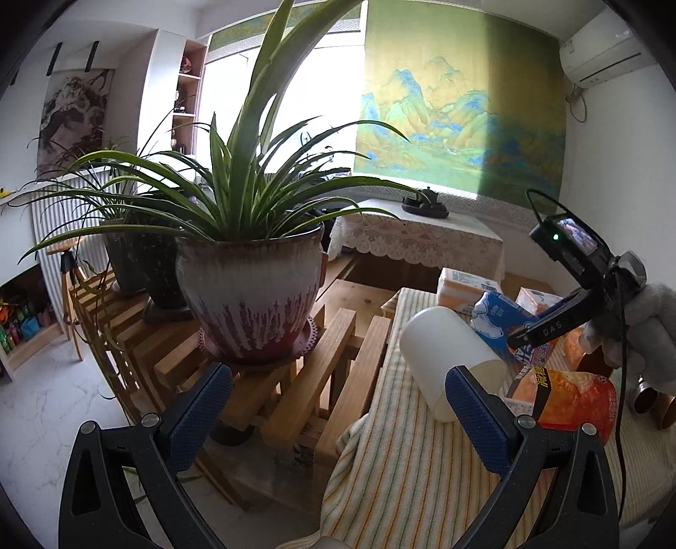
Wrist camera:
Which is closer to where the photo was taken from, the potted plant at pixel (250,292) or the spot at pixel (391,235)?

the potted plant at pixel (250,292)

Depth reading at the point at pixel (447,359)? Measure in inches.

approx. 7.4 in

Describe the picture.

A wide-angle view of a bright room shows a gripper in front of a large potted plant on wooden slats, beside a striped cloth holding a white cylinder and packaged goods, with a second gripper device at the right.

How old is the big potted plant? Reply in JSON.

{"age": null, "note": "The plant's age can't be told from the photo."}

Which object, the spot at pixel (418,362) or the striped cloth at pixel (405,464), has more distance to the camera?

the spot at pixel (418,362)

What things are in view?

Potted plants, a wooden slatted stand, a striped cloth, a white cylinder, colorful packages, a lace-covered table, a landscape blind, an air conditioner and gripper devices.

